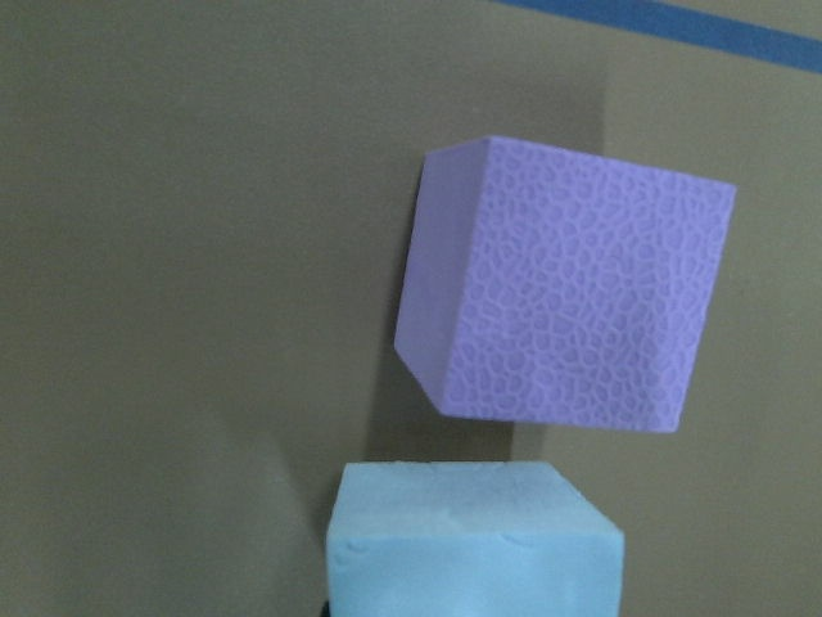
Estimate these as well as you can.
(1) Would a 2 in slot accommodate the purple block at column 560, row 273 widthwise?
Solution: No.
